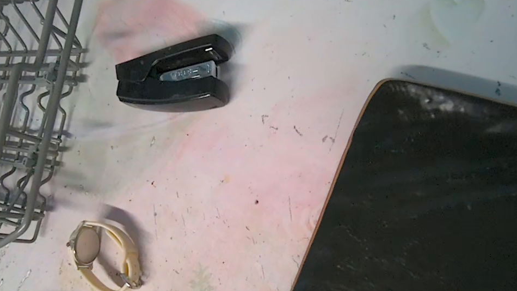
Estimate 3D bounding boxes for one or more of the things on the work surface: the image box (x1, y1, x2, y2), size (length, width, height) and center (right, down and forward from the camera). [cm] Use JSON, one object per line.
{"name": "black stapler", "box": [116, 34, 233, 111], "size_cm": [10.0, 5.2, 3.0], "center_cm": [-6.8, -4.4, 31.9]}

